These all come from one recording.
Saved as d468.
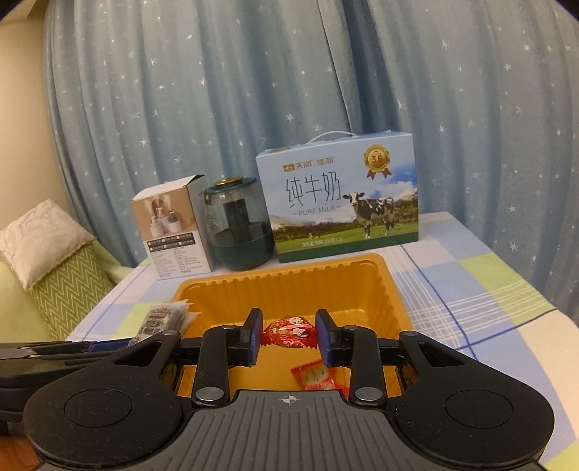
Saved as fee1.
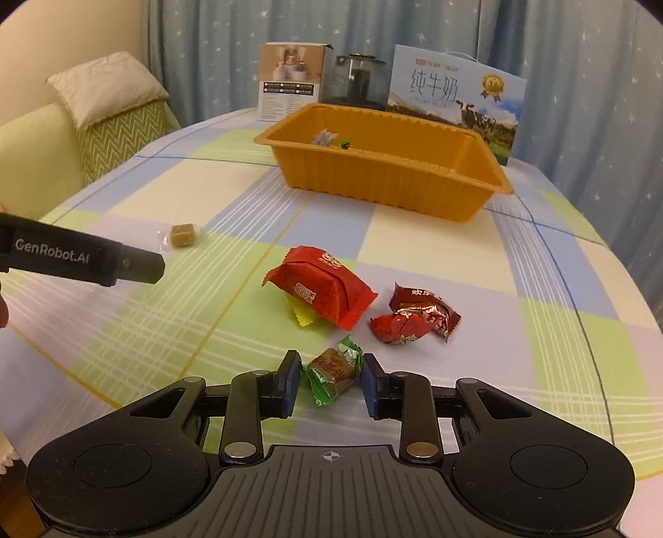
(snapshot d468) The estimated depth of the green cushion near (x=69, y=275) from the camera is 88.2 cm.
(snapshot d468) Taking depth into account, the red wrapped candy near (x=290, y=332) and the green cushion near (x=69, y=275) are 121.3 cm apart.
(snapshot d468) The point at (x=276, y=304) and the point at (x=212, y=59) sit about 73.8 cm from each other.
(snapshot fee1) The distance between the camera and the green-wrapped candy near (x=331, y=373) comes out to 14.2 cm.
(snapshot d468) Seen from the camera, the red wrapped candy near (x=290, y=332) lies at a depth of 13.0 cm.
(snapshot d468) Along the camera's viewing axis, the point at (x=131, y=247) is 116.3 cm out.
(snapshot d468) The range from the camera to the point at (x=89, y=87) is 81.4 cm.
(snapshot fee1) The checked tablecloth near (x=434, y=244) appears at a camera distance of 28.8 cm.
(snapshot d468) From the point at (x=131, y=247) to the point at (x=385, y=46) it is 129.0 cm.
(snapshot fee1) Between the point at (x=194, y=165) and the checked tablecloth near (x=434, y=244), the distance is 34.6 cm.
